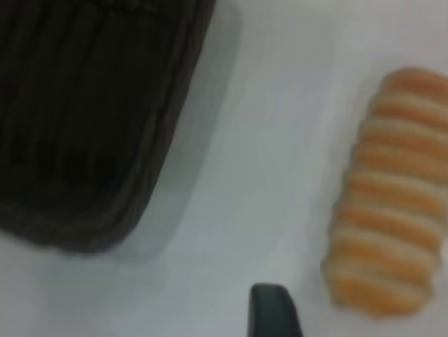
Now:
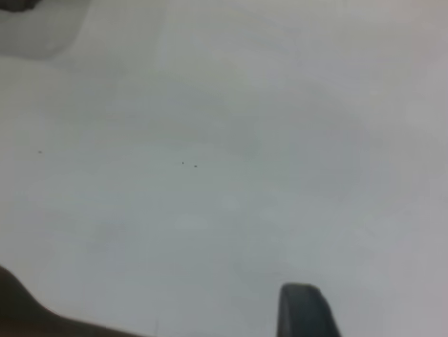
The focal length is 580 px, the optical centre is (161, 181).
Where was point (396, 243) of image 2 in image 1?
out of view
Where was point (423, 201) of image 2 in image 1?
out of view
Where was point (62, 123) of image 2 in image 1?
out of view
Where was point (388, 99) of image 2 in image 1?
out of view
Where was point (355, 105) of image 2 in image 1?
out of view
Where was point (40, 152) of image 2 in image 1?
out of view
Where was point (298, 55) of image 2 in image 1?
out of view
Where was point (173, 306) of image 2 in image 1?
out of view
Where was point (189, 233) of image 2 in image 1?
out of view
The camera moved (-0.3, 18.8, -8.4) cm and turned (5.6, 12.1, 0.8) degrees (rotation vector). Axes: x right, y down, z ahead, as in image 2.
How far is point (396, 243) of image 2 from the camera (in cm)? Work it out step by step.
Match in image 1: out of view, so can't triangulate
Depth ≈ 41.4 cm
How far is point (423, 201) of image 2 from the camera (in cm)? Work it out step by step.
Match in image 1: out of view, so can't triangulate
Depth ≈ 42.5 cm
